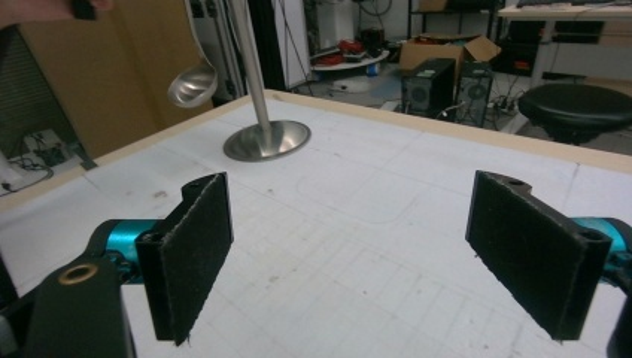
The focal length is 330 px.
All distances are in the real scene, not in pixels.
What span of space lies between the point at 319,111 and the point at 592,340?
51.6 cm

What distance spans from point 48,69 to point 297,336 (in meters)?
1.829

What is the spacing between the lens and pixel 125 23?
1657 millimetres

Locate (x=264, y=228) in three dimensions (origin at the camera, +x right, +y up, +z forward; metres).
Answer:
(-0.057, -0.056, 0.359)

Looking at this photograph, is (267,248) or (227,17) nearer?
(267,248)

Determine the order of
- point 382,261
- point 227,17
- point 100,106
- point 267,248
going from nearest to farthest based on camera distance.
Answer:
point 382,261 < point 267,248 < point 100,106 < point 227,17

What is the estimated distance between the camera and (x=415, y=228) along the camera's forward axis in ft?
1.091

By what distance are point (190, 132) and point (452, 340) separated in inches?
22.04

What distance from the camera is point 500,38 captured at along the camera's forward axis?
9.035ft

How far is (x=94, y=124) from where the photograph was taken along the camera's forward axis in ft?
5.472

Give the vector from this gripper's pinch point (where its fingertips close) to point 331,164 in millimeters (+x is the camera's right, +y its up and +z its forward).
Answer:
(14, 26, 348)

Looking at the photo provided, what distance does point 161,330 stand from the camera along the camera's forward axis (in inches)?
2.76

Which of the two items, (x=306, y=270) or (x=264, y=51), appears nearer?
(x=306, y=270)

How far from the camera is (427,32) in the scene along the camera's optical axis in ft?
11.068

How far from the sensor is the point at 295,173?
1.479 ft

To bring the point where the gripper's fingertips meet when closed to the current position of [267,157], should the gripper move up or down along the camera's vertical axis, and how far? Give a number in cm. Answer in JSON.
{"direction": "up", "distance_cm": 3.9}

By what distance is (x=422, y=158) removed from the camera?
1.460 feet

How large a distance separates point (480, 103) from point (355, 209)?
5.373ft

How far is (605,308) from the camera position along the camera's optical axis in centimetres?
24.0

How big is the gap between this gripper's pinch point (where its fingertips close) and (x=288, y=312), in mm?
190

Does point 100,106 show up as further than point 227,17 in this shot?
No

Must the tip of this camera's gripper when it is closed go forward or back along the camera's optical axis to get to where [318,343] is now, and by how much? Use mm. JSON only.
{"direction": "forward", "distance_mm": 130}

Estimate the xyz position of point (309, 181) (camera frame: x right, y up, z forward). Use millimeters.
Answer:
(-9, -4, 430)

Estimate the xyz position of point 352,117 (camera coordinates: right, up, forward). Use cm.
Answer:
(6.7, 11.3, 59.7)

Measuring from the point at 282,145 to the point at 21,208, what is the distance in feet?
1.258

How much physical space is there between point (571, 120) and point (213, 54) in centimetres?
214.9

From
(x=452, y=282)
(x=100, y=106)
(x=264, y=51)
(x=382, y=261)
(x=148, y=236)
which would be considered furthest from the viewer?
(x=100, y=106)
